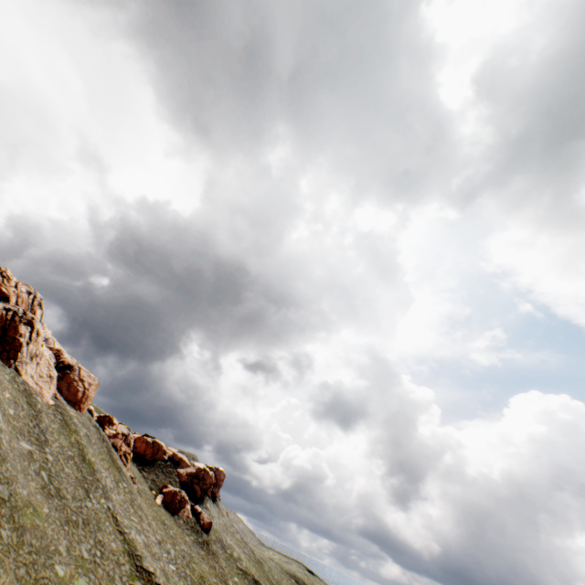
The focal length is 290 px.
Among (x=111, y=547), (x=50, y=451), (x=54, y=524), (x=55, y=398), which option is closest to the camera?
(x=54, y=524)

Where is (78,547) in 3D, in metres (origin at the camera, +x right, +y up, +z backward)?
(-19.93, -23.68, -27.20)

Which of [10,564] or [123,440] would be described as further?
[123,440]

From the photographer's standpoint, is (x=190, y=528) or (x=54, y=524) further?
(x=190, y=528)

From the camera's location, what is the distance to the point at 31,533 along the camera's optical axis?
75.5 feet

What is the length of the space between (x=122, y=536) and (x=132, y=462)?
33.0m

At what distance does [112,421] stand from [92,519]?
2967 cm

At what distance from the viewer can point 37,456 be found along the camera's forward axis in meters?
30.8

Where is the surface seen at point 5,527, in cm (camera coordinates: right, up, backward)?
(-2069, -1694, -2105)

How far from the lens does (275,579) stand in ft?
236

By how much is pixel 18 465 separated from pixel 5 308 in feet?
77.9

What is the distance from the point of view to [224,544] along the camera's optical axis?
6253 centimetres

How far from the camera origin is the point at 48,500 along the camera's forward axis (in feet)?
91.7

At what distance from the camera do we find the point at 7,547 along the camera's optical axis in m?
20.4

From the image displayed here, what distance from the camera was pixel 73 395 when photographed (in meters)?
48.2

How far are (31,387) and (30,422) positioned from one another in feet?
27.8

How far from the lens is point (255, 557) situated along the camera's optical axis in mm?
73312

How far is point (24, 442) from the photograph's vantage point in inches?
1192

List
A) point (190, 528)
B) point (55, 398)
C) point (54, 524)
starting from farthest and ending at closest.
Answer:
point (190, 528)
point (55, 398)
point (54, 524)

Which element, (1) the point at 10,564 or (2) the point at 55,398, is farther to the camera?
(2) the point at 55,398

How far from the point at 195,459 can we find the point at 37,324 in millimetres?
51791

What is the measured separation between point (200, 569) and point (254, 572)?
23523mm

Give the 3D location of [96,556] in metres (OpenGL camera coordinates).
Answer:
(-19.10, -25.69, -28.50)
